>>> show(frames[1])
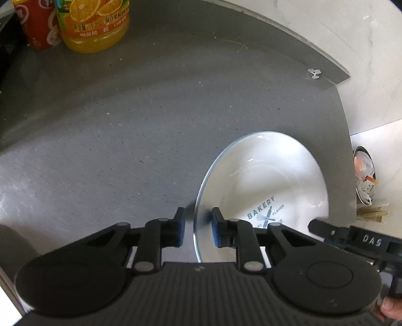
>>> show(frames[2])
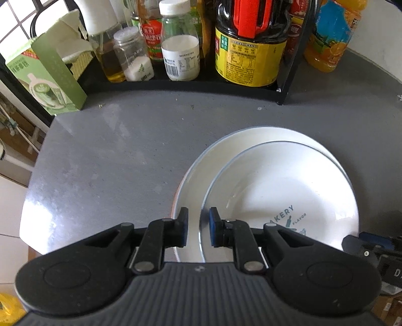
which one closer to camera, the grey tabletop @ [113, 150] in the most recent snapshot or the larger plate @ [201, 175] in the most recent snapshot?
the larger plate
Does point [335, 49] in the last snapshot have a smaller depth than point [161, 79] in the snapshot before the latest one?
nope
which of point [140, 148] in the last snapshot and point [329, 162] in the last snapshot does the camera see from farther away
point [140, 148] in the last snapshot
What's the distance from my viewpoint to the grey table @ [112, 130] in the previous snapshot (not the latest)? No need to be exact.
162 millimetres
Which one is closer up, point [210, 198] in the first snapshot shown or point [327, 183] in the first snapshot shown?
point [210, 198] in the first snapshot shown
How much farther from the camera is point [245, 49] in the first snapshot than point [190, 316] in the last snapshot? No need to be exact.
195 millimetres
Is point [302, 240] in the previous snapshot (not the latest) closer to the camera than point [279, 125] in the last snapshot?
yep
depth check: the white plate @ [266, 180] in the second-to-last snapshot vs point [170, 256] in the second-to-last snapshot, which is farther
the white plate @ [266, 180] in the second-to-last snapshot
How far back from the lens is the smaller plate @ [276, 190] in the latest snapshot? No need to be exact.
186 millimetres
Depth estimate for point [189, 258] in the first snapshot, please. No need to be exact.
167 millimetres
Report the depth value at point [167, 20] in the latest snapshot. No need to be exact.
186 millimetres
